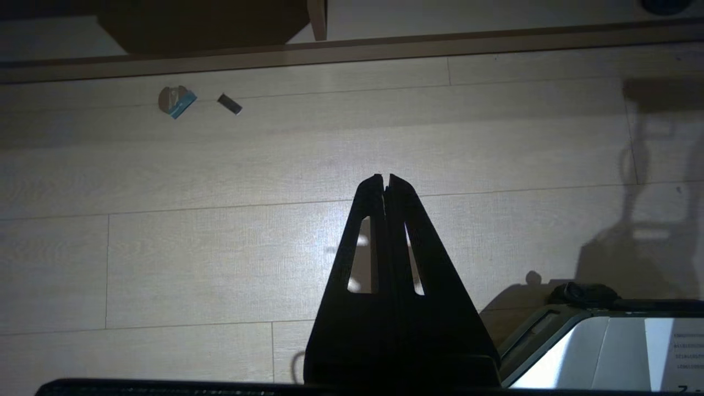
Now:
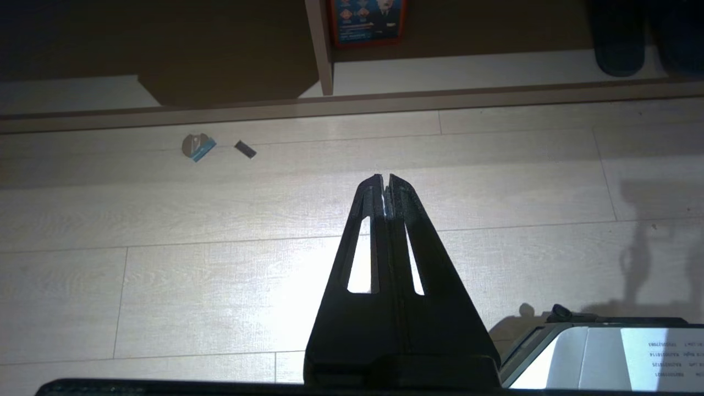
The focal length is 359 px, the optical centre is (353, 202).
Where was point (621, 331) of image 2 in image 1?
[645, 321]
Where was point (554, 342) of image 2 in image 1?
[570, 333]
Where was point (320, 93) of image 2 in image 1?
[312, 38]
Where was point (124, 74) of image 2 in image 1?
[80, 14]
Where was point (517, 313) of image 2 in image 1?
[523, 281]
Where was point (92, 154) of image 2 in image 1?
[58, 111]
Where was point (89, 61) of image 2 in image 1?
out of view
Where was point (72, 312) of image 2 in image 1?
[58, 283]
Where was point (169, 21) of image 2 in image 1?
out of view
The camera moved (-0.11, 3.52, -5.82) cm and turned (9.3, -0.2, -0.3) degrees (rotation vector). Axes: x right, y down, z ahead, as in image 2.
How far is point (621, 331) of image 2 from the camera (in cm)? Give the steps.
Same point in image 1: (645, 321)
Lens distortion: small
Corrected for the turn = (645, 321) rotated by (-9.3, 0.2, 0.3) degrees = (667, 392)
Shift in y = 392 - 331 = 61 px
Pixels from centre = 392 - 202 = 190 px
Depth = (focal length * move down - pixels from centre * move ahead) / shift = (359 * 3.52 - 190 * (-5.82)) / 61 = (1263.68 - (-1105.8)) / 61 = 2369.48 / 61 = 38.8 cm
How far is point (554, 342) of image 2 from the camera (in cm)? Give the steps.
Same point in image 1: (570, 333)
Lens distortion: small
Corrected for the turn = (570, 333) rotated by (-9.3, 0.2, 0.3) degrees = (588, 406)
Shift in y = 406 - 342 = 64 px
Pixels from centre = 406 - 202 = 204 px
Depth = (focal length * move down - pixels from centre * move ahead) / shift = (359 * 3.52 - 204 * (-5.82)) / 64 = (1263.68 - (-1187.28)) / 64 = 2450.96 / 64 = 38.3 cm
